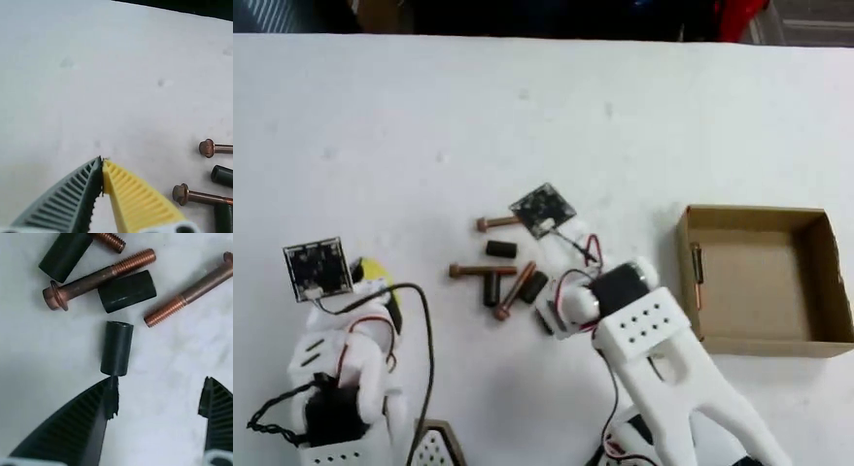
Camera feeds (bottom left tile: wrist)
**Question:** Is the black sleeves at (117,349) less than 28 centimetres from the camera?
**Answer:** yes

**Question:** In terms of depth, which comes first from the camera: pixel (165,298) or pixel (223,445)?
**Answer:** pixel (223,445)

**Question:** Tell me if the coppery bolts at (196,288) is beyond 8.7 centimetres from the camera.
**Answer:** yes

